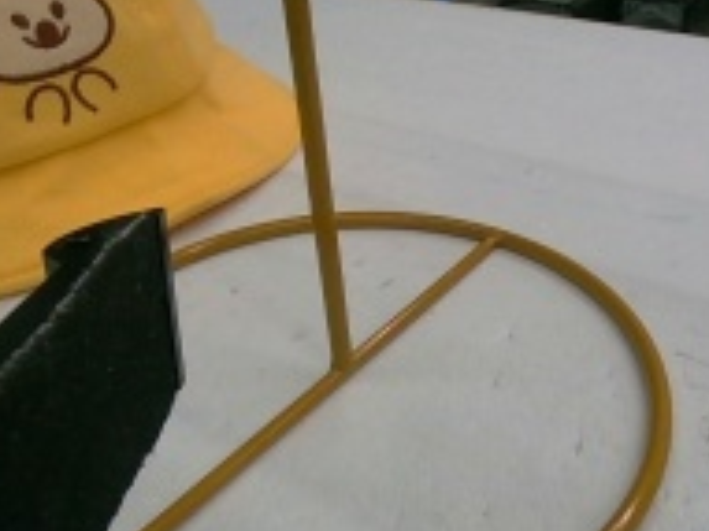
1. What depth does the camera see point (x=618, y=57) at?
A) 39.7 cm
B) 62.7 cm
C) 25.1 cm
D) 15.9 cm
A)
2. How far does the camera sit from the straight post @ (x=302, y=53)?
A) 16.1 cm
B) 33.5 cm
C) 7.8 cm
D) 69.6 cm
A)
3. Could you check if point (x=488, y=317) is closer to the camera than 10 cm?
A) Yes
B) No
B)
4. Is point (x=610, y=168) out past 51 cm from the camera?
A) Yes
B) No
B)
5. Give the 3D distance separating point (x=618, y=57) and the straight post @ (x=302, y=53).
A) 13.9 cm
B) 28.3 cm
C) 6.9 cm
B)
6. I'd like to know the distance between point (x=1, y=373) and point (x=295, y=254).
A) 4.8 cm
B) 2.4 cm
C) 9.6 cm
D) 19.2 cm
D)
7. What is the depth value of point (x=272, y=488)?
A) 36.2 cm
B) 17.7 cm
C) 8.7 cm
B)
